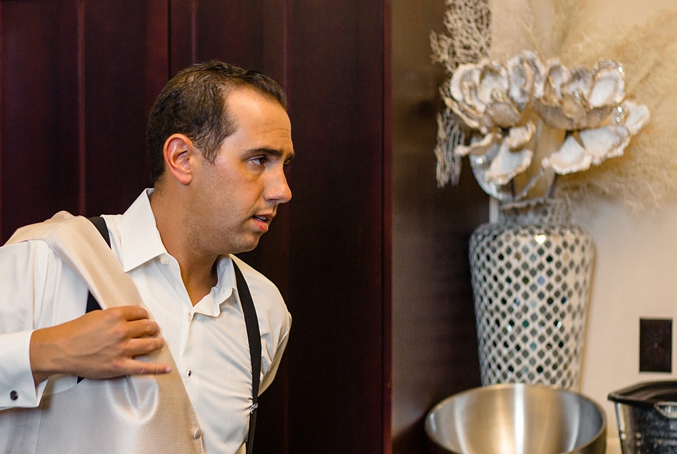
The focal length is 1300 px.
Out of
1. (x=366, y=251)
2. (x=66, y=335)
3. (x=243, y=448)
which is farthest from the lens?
(x=366, y=251)

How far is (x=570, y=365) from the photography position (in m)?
2.98

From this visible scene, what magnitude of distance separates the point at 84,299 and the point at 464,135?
4.22 ft

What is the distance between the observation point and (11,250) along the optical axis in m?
1.88

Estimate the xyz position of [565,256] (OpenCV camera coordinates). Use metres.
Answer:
(0.49, 0.07, 2.92)

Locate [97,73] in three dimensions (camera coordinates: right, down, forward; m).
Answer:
(-0.51, -0.32, 2.73)

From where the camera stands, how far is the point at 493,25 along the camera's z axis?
3105mm

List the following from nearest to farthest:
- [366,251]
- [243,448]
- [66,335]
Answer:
1. [66,335]
2. [243,448]
3. [366,251]

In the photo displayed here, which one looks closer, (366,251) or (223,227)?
(223,227)

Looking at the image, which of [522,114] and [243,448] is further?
[522,114]

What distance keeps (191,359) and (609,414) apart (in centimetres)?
145

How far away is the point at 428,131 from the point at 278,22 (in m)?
0.41

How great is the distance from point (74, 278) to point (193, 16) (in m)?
0.96

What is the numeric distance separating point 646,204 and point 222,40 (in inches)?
42.5

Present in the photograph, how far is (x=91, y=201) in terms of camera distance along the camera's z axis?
8.93 ft

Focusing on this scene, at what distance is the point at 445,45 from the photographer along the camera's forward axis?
2856 millimetres

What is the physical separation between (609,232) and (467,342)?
429mm

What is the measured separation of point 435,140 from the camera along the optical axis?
287cm

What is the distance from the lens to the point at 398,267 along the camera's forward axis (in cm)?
265

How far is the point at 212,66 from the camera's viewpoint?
79.9 inches

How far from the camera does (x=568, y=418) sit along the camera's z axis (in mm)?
2843

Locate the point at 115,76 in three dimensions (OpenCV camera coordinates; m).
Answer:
(-0.47, -0.32, 2.72)

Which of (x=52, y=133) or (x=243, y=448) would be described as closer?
(x=243, y=448)
